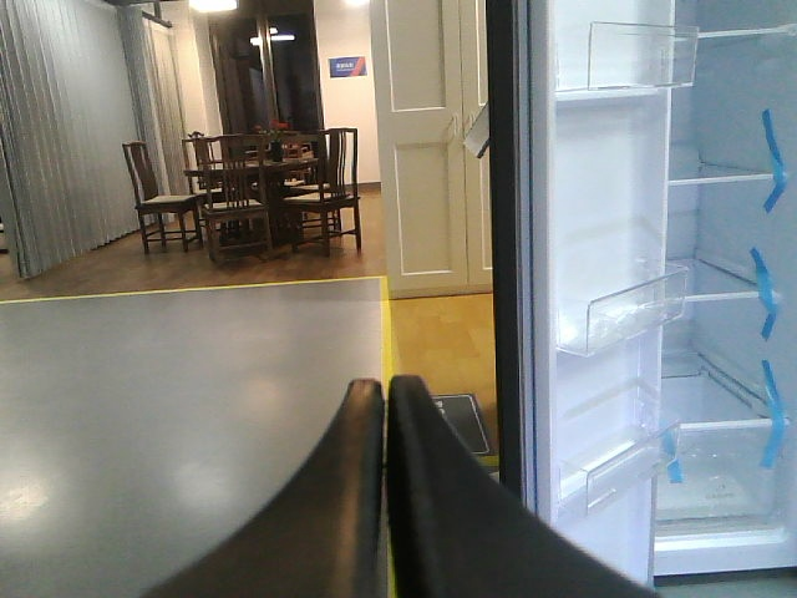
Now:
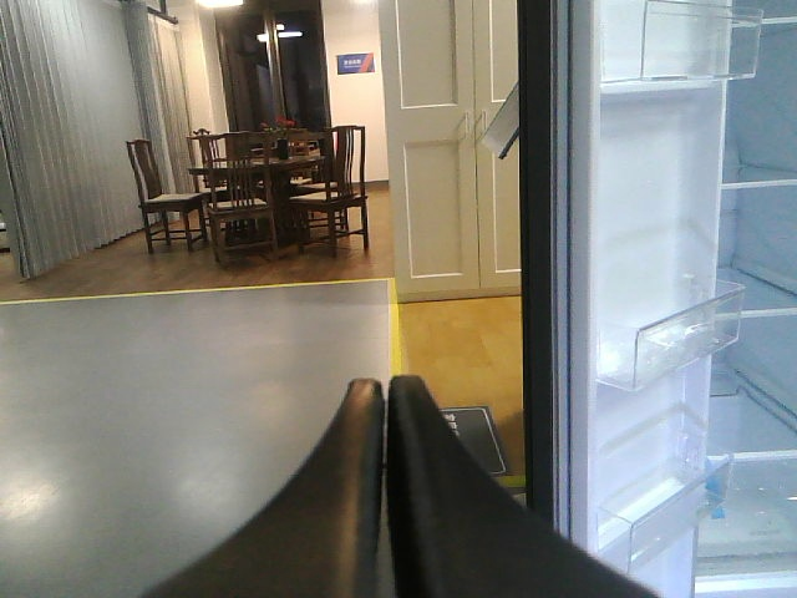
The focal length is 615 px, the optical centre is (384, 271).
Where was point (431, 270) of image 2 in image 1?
[421, 268]
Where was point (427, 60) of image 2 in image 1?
[416, 65]
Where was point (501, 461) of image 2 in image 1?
[485, 443]
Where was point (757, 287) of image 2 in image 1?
[716, 275]
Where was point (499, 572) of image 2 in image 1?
on the gripper
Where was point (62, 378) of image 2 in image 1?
[66, 372]
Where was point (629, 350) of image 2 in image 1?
[582, 321]
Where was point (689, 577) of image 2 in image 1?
[648, 528]
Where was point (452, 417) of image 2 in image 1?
[440, 404]
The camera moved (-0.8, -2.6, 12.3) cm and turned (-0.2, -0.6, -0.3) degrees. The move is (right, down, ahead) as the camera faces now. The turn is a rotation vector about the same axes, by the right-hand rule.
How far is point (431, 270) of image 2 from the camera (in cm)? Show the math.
Same point in image 1: (421, 268)
Lens distortion: small
Corrected for the turn = (421, 268) rotated by (0.2, 0.6, 0.3) degrees = (427, 266)
Disparity in x = 427 − 431 = -4 px, too small to triangulate
Estimated depth ≈ 382.5 cm
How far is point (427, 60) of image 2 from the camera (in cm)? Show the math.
Same point in image 1: (416, 65)
Lens distortion: small
Corrected for the turn = (416, 65) rotated by (0.2, 0.6, 0.3) degrees = (424, 63)
Disparity in x = 424 − 427 = -3 px, too small to triangulate
Estimated depth ≈ 350.6 cm
